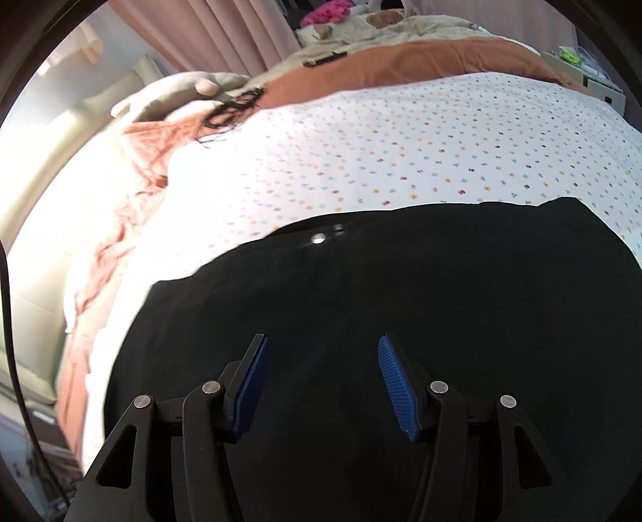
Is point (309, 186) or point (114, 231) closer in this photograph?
point (309, 186)

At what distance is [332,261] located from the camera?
21.9 cm

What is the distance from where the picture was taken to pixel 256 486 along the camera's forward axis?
0.437ft

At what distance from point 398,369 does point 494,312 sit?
0.104m

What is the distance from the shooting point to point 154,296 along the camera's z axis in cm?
29.7

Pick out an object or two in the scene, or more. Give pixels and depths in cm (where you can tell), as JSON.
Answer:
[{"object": "brown duvet", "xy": [401, 60]}, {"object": "sheet", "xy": [401, 140], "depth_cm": 31.0}, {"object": "small shiny button", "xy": [318, 238], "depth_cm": 23.9}, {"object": "beige blanket", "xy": [401, 31]}]

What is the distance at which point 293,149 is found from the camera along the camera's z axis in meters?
0.411

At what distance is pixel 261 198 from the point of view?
0.363 meters

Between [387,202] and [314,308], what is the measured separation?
0.144 m

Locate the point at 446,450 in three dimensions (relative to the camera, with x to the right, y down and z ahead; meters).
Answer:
(0.033, 0.046, 0.049)

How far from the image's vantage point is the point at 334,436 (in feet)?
0.464

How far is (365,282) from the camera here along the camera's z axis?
19.6 centimetres

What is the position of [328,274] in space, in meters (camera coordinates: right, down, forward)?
(0.004, -0.003, 0.213)

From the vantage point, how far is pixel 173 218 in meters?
0.469

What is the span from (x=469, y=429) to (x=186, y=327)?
0.906 ft

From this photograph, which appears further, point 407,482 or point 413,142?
point 413,142

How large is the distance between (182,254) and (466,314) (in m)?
0.407

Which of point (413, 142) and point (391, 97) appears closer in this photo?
point (413, 142)
